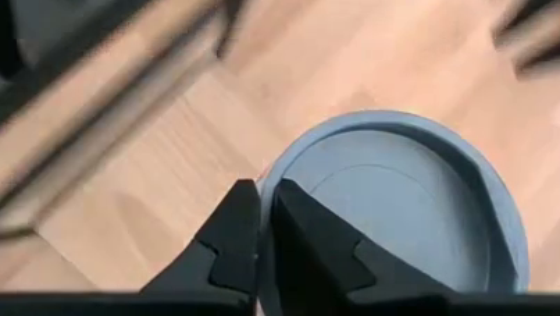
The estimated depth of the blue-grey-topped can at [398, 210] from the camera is 4.4 inches.
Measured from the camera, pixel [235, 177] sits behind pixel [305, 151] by 10.6 inches.
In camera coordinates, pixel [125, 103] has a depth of 15.1 inches.
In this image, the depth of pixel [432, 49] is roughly 20.1 inches.
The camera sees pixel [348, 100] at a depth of 18.5 inches.
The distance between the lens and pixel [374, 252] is 3.0 inches.
